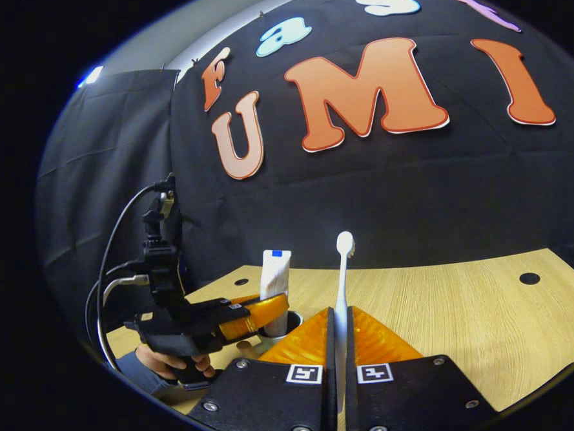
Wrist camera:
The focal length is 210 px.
Q1. Which object lies further away from the lens, pixel 296,234 or pixel 294,347?
A: pixel 296,234
B: pixel 294,347
A1. A: pixel 296,234

Q2. please estimate depth for the desktop at 471,316
A: 29.6 cm
B: 19.5 cm
A2. B: 19.5 cm

Q3. I'd like to know which is nearer the camera: pixel 287,347 or the dark-rimmed cup at 293,319.
A: pixel 287,347
B: the dark-rimmed cup at 293,319
A3. A: pixel 287,347

